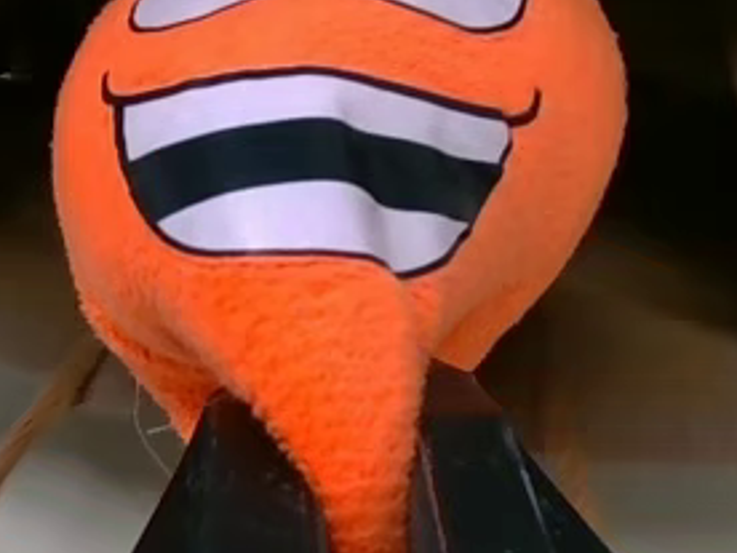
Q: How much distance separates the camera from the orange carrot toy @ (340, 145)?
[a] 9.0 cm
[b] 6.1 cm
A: a
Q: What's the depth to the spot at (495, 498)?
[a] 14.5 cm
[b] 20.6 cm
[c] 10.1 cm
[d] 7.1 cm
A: d
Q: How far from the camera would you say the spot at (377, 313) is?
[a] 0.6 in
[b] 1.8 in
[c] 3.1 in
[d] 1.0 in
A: c
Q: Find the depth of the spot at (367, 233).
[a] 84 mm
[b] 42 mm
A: a
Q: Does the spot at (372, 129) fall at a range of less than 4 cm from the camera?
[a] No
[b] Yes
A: a
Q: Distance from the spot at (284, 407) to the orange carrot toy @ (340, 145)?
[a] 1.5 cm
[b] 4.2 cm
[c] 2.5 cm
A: c
